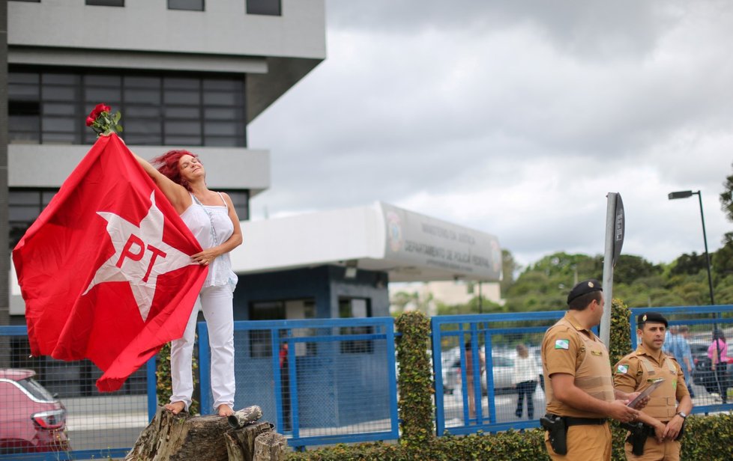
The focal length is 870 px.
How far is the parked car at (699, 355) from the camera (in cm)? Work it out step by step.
Edge pixels: (697, 341), (697, 366)
True size ~ 33.1 cm
Size in pixels = 366 - 341 = 25 px
Depth = focal length * true size / size in pixels = 870 * 33.1 / 25 = 1151.9 cm
